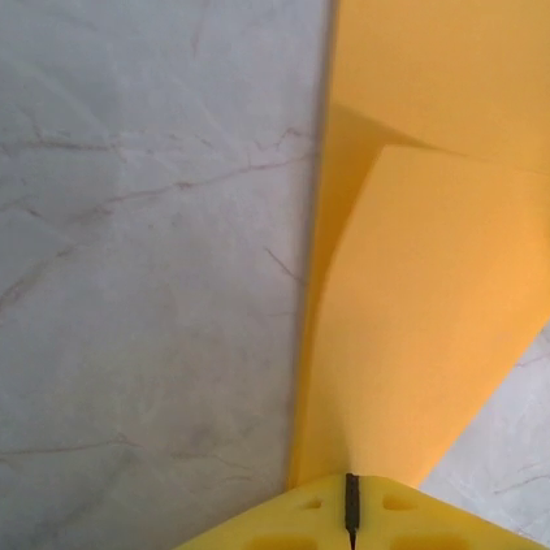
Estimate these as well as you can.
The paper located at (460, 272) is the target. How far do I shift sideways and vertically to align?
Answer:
Right by 21 mm, up by 37 mm
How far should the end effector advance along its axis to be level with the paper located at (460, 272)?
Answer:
Approximately 23 mm
